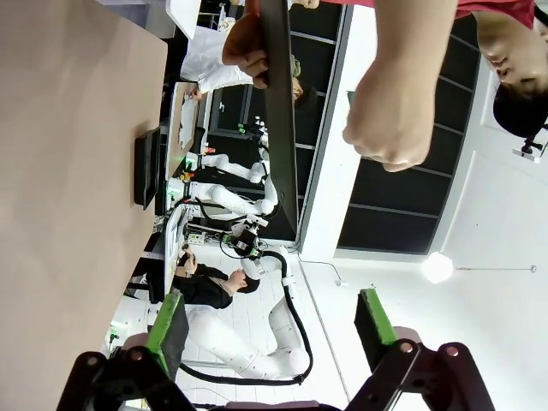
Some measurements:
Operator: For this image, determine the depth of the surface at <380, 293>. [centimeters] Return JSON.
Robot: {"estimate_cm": 479.3}
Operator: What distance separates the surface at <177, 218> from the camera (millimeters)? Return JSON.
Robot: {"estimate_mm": 2237}
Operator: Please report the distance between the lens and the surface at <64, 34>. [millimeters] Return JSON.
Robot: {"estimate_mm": 250}
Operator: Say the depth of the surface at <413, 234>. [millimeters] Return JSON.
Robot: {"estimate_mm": 5776}
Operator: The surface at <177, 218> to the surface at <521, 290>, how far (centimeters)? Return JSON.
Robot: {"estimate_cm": 475.0}
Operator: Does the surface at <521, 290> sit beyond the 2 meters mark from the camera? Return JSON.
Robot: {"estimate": true}
